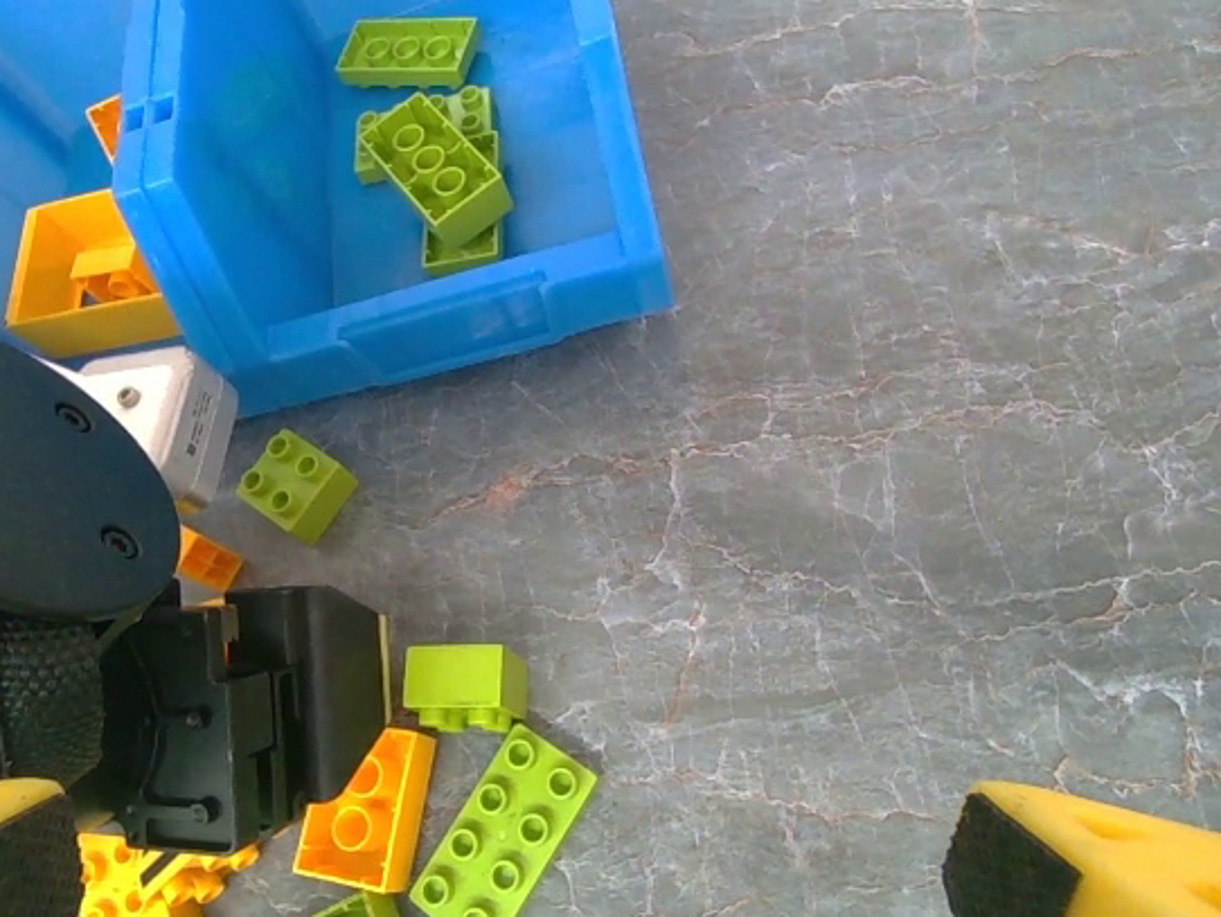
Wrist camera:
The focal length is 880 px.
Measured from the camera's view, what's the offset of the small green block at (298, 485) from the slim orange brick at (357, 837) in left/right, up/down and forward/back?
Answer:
Left by 3.1 cm, up by 11.0 cm and forward by 5.6 cm
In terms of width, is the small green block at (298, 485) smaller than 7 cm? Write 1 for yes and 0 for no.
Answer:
1
